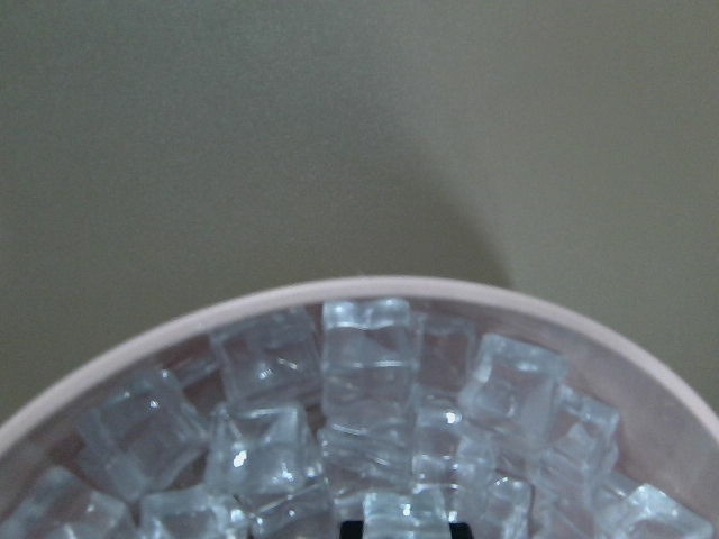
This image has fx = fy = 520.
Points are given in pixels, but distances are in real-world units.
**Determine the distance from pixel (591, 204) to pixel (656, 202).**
2.9 cm

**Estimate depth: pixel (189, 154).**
18.0 cm

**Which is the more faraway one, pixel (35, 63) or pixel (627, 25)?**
pixel (627, 25)

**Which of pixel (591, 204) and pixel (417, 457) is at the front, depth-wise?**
pixel (417, 457)

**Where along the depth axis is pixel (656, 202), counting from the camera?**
21.0 cm

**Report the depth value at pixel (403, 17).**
18.6 cm

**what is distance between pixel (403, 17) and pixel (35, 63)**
12.5 cm

